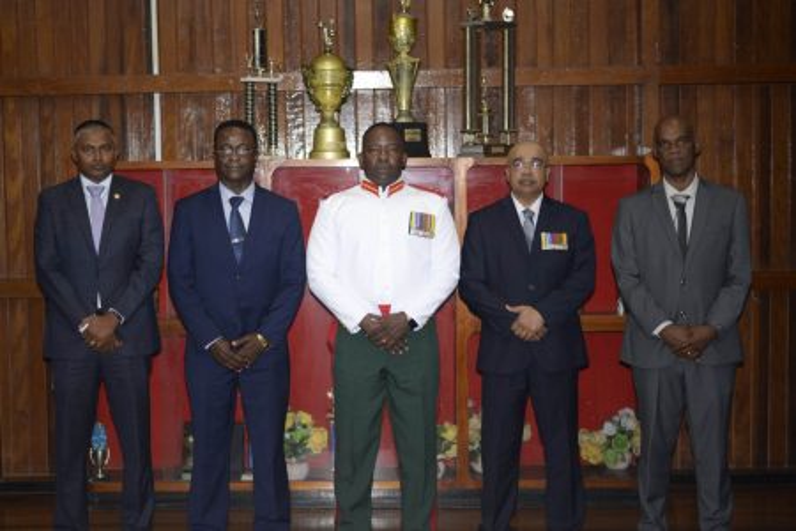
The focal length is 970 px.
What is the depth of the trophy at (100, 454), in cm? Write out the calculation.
Opposite edges: (99, 421), (99, 480)
Real span: about 31.4 cm
Apparent span = 480 - 421 = 59 px
Depth = focal length * real span / apparent span = 970 * 31.4 / 59 = 516.2 cm
